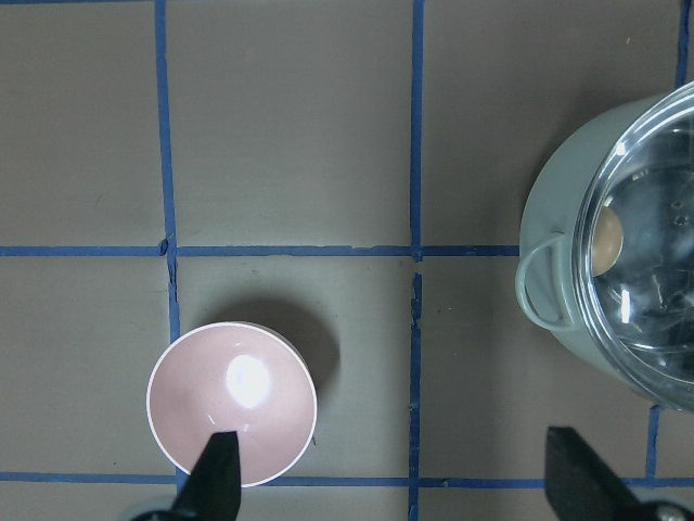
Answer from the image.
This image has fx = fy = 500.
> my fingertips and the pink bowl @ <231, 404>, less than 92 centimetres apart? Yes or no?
Yes
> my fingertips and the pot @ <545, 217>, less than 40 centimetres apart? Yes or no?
Yes
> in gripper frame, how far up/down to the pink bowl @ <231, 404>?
12.2 centimetres down
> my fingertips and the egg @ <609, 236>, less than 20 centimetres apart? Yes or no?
No
